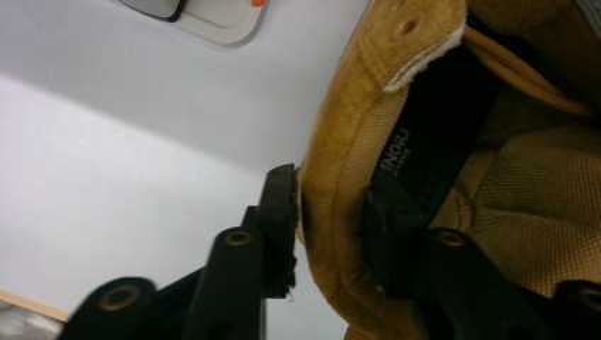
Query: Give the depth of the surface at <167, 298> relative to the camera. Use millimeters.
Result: Approx. 63 mm.
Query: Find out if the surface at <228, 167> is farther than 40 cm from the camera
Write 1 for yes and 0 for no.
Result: 0
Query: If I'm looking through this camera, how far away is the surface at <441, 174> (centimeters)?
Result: Approx. 20.9 cm.
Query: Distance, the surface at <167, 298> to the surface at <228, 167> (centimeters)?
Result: Approx. 16.7 cm.
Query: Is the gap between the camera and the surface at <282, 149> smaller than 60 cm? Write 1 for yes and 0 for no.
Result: 1
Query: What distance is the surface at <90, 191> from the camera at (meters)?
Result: Approx. 0.229 m.
